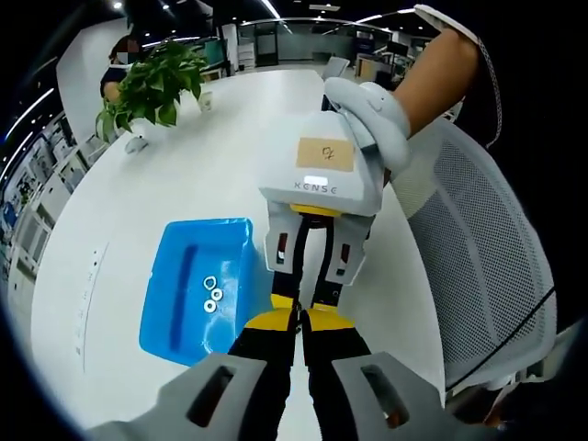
<question>Compare the depth of the spot at (317, 297) and the spot at (425, 230); which is closer to the camera? Answer in a sentence.</question>
<answer>The spot at (317, 297) and the spot at (425, 230) differ in depth, and the closer of them is the spot at (317, 297).</answer>
<question>Camera distance of the spot at (381, 263)? Tell me briefly.</question>
<answer>The spot at (381, 263) sits 0.236 m from the camera.</answer>
<question>Need depth of the spot at (131, 236) from the camera. Answer in a sentence.</question>
<answer>From the look of it, the spot at (131, 236) is 0.264 m from the camera.</answer>
<question>Which one is less deep in the scene, the spot at (175, 303) or the spot at (224, 105)? Answer in a sentence.</question>
<answer>Of the spot at (224, 105) and the spot at (175, 303), the one nearer the lens is the spot at (175, 303).</answer>
<question>How much distance separates the camera from the spot at (170, 342)? Answer in a sentence.</question>
<answer>The range from the camera to the spot at (170, 342) is 0.162 m.</answer>
